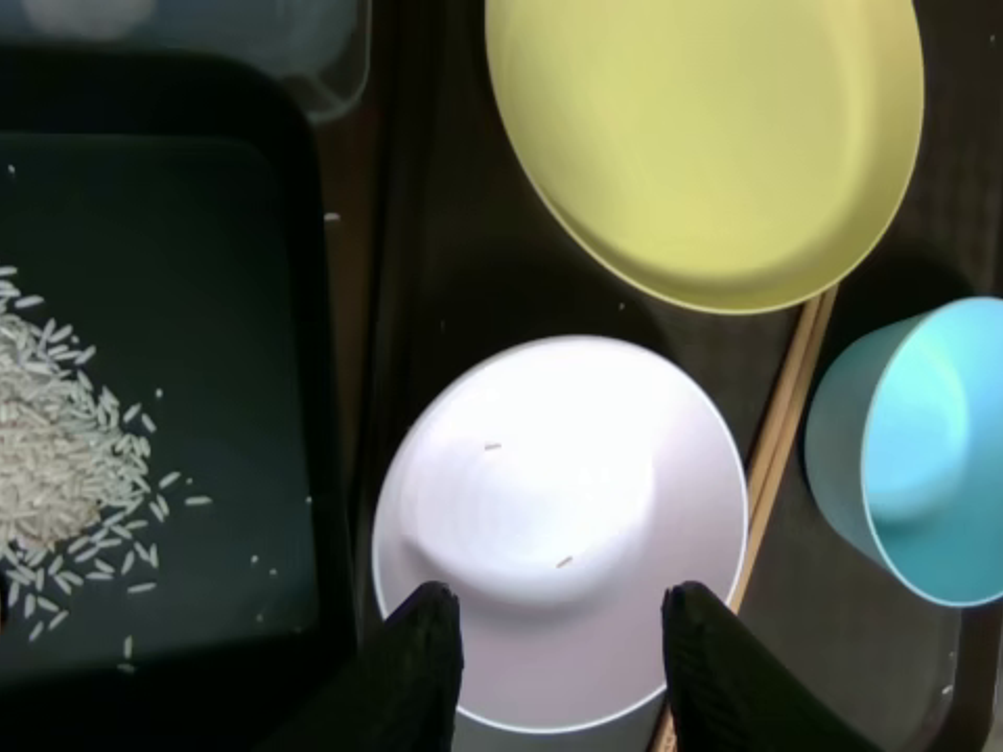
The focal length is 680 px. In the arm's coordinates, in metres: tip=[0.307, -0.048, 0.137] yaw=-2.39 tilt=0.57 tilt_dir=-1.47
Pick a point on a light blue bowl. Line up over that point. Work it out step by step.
Light blue bowl: at (943, 418)
Going straight down, the gripper lands at: (412, 484)
Error right in the image ≈ 0.241 m
Error up in the image ≈ 0.015 m
Image right, in the arm's axes = (cos(yaw), sin(yaw)) = (cos(-2.39), sin(-2.39)) = (-0.731, -0.683)
Image up, in the arm's axes = (-sin(yaw), cos(yaw)) = (0.683, -0.731)
Move = error right · image right + error up · image up = 0.241 · (-0.731, -0.683) + 0.015 · (0.683, -0.731) = (-0.166, -0.176) m
Target = tip + move = (0.307, -0.048) + (-0.166, -0.176) = (0.141, -0.224) m
Length of the move = √((-0.166)² + (-0.176)²) = 0.242 m
Already lined up (within 0.02 m)? 0.242 ≥ 0.02, so no
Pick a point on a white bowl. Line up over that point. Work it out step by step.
White bowl: at (563, 498)
Going straight down, the gripper lands at: (412, 484)
Error right in the image ≈ 0.059 m
Error up in the image ≈ -0.011 m
Image right, in the arm's axes = (cos(yaw), sin(yaw)) = (cos(-2.39), sin(-2.39)) = (-0.731, -0.683)
Image up, in the arm's axes = (-sin(yaw), cos(yaw)) = (0.683, -0.731)
Move = error right · image right + error up · image up = 0.059 · (-0.731, -0.683) + (-0.011) · (0.683, -0.731) = (-0.051, -0.032) m
Target = tip + move = (0.307, -0.048) + (-0.051, -0.032) = (0.256, -0.080) m
Length of the move = √((-0.051)² + (-0.032)²) = 0.060 m
Already lined up (within 0.02 m)? 0.060 ≥ 0.02, so no
